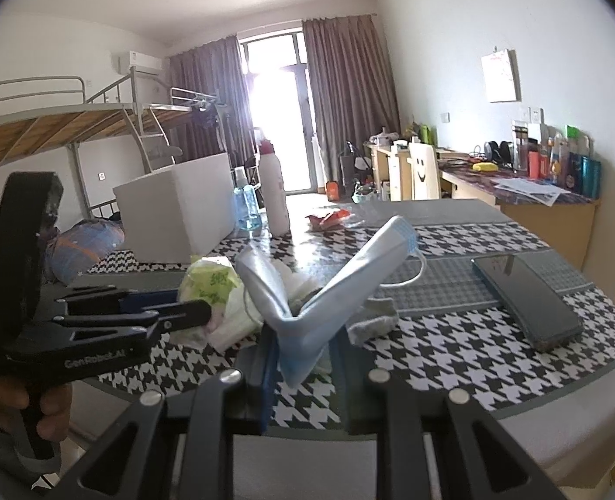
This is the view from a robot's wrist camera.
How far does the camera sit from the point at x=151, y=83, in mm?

2892 mm from the camera.

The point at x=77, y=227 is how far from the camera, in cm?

Depth: 113.0 cm.

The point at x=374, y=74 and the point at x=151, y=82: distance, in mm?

Looks like 3250 mm.

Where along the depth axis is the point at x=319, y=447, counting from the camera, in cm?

The camera is 14.6 cm from the point at x=319, y=447.

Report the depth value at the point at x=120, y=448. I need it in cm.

The camera is 4.1 cm from the point at x=120, y=448.

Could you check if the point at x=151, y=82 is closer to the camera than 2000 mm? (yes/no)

No

